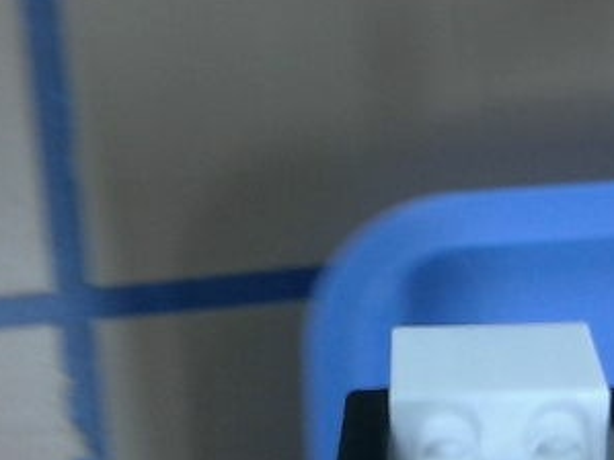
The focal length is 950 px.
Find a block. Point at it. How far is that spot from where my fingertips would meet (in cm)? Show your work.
Where the fingertips would meet: pixel (492, 448), depth ≈ 16.0 cm
Block: pixel (497, 405), depth ≈ 13.6 cm
Ahead = object depth − fingertip depth = 13.6 − 16.0 = -2.4 cm
Right of the fingertips ≈ -0.1 cm
Down from the fingertips ≈ -1.5 cm
Distance = √(ahead² + right² + down²) = √((-2.4)² + (-0.1)² + (-1.5)²) = 2.8 cm
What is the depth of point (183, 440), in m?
0.266
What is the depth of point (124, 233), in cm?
25.1
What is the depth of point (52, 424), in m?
0.261
